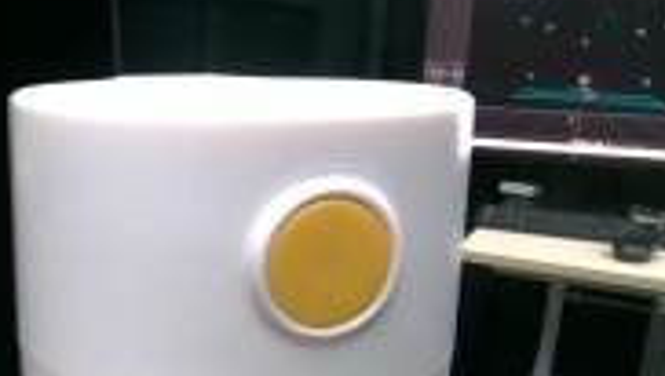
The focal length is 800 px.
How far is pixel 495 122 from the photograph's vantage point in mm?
1906

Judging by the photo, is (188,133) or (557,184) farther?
(557,184)

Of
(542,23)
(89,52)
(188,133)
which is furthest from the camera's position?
(542,23)

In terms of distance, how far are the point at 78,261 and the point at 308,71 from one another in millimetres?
2090

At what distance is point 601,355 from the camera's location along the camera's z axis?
62.59 inches

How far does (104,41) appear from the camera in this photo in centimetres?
118.4

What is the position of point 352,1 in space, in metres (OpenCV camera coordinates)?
(0.040, -0.482, 2.181)

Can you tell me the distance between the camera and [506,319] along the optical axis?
70.30 inches

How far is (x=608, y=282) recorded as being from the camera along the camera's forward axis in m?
1.397

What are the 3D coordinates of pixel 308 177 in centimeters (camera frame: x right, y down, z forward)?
(-0.3, -0.1, 7.9)

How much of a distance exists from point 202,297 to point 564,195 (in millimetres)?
1965

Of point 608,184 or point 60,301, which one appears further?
point 608,184

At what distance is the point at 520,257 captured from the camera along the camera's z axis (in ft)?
4.779

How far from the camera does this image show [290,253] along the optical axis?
80mm

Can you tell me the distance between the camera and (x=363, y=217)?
0.273 ft

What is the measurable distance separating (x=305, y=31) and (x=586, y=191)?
77.1 cm

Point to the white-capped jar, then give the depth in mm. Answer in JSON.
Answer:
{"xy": [235, 374], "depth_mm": 82}

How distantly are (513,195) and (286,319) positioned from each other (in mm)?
1930
